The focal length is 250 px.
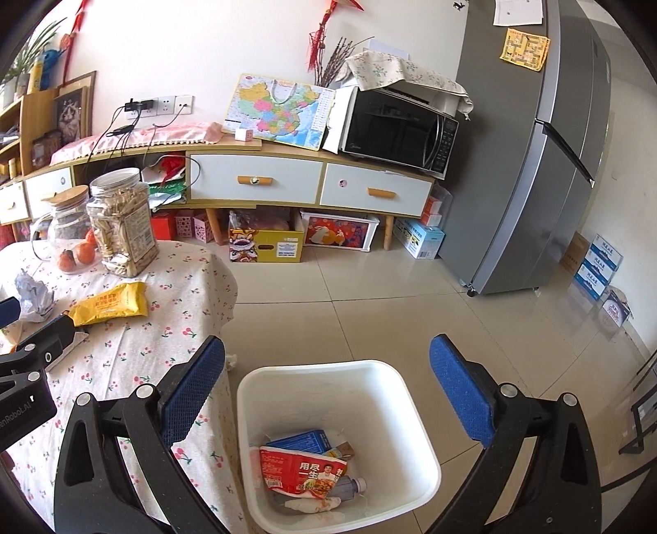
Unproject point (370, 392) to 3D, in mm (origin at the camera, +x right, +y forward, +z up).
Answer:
(65, 361, -195)

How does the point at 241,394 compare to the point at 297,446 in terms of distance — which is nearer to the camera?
the point at 241,394

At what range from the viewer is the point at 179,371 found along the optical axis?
75 millimetres

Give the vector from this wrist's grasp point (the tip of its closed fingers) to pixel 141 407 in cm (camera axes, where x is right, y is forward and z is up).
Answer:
(-5.8, -7.7, -0.6)

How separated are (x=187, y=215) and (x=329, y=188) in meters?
0.590

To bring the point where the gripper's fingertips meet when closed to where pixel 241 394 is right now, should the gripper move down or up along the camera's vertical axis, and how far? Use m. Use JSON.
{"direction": "down", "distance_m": 0.114}

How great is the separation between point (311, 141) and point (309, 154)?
0.113 metres

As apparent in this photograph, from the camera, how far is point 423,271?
1.095m

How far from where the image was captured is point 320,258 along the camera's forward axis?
1.022 meters

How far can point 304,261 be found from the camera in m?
0.982

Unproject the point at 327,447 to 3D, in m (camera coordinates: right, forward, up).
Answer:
(-0.003, 0.413, -0.357)

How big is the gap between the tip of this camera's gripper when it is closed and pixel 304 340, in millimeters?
576

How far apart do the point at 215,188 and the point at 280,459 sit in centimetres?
81.8

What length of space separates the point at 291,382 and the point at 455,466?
0.485m

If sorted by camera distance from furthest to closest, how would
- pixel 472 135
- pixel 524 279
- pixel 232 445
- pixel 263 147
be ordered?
pixel 524 279 > pixel 472 135 > pixel 263 147 > pixel 232 445

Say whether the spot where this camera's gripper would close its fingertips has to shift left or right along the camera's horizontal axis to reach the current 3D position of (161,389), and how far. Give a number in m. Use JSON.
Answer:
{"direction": "left", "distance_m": 0.057}

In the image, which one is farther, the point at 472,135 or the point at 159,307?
the point at 472,135

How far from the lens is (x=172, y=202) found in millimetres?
746

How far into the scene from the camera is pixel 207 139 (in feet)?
2.311

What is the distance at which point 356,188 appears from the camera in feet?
3.047

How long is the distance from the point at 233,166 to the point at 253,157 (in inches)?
3.07

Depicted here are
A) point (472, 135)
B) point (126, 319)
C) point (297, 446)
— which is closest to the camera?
point (126, 319)

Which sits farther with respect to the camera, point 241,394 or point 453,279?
point 453,279

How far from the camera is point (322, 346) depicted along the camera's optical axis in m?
0.673

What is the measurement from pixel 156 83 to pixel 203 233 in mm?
737

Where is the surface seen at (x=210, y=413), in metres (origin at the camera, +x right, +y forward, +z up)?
(-0.114, 0.197, -0.140)

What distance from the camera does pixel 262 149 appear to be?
2.571ft
